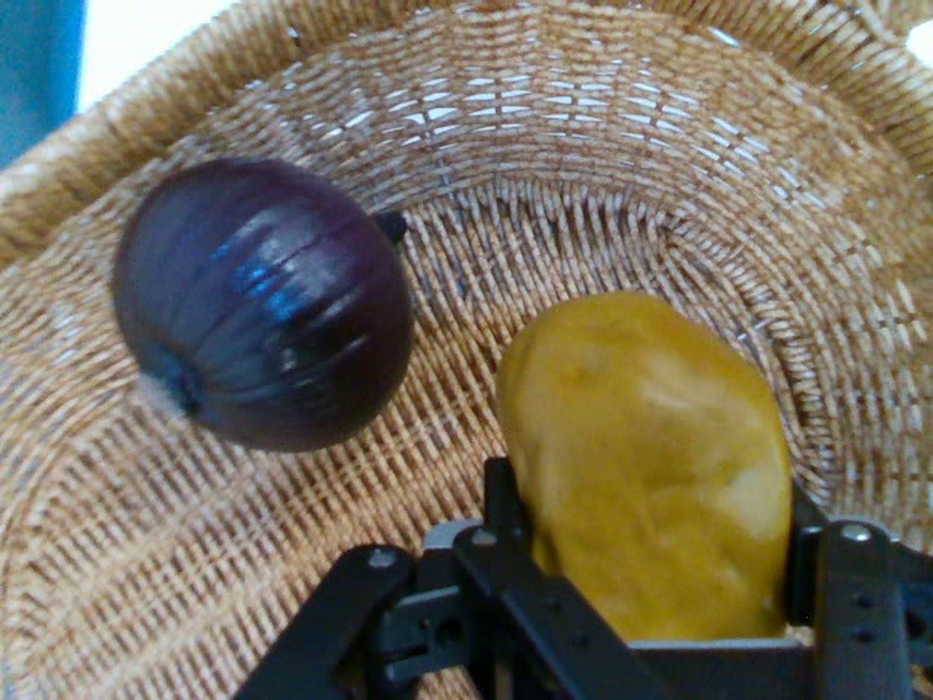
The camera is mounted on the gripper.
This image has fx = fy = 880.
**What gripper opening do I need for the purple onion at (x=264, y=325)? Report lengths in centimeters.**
7.4

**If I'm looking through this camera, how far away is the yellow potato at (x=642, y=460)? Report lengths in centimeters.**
14.7

